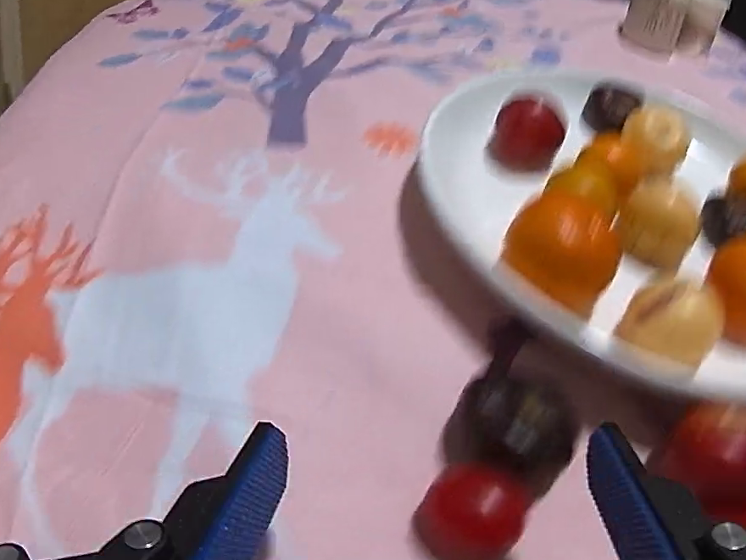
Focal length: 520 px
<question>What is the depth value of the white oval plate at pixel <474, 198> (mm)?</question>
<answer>254 mm</answer>
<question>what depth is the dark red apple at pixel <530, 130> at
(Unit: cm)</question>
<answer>26.0 cm</answer>
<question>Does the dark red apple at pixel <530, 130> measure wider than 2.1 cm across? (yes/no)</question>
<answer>yes</answer>
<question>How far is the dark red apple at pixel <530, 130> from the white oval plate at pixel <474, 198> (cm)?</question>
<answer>5.0 cm</answer>
